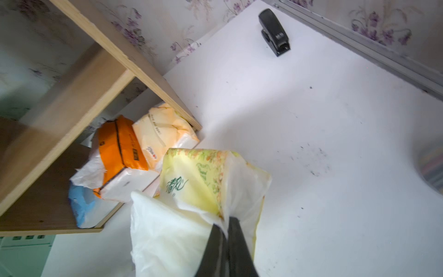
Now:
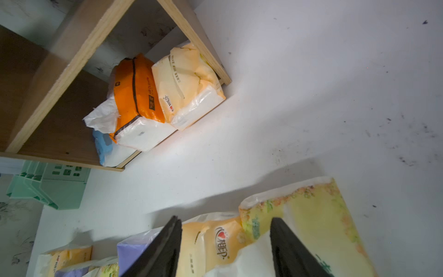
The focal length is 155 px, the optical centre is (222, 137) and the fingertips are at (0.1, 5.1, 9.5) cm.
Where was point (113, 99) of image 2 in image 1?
[99, 157]
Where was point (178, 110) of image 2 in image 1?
[160, 157]
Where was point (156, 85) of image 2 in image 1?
[138, 139]
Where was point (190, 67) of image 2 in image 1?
[168, 122]
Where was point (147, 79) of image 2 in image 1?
[129, 136]
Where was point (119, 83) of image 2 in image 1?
[103, 143]
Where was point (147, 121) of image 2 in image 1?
[133, 171]
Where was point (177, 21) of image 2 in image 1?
[151, 87]
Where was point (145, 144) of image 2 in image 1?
[130, 193]
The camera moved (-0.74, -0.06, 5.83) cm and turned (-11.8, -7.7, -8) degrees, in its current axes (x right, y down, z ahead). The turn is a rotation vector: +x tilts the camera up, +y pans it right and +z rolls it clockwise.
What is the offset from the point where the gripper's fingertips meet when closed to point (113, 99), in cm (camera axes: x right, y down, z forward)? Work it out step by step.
Same point in image 1: (99, 157)
Lens distortion: small
Corrected for the turn = (99, 157) rotated by (11.8, 7.7, 8) degrees = (130, 110)
Shift in x = 130 - 113 = 17 px
Pixels from centre = 130 - 222 = -92 px
Depth = (focal length * move right - pixels from centre * move ahead) / shift = (155 * (-0.74) - (-92) * 5.83) / 17 = (-114.7 - (-536.36)) / 17 = 421.66 / 17 = 24.8 cm
Right of the camera ~ -17.4 cm
Down from the camera ~ -5.7 cm
Offset = (right, down, depth) - fingertips = (-17.4, -5.7, 24.8) - (0.1, 5.1, 9.5) = (-17.5, -10.8, 15.3) cm
Between the fingers? no
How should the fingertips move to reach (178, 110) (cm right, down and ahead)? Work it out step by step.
Same point in image 1: (160, 157)
Lens distortion: small
Corrected for the turn = (160, 157) rotated by (11.8, 7.7, 8) degrees = (183, 118)
Shift in y = 118 - 110 = 8 px, too small to triangulate
Estimated depth ~ 23.3 cm
Right of the camera ~ -6.6 cm
Down from the camera ~ -3.8 cm
Offset = (right, down, depth) - fingertips = (-6.6, -3.8, 23.3) - (0.1, 5.1, 9.5) = (-6.7, -8.9, 13.8) cm
Between the fingers? no
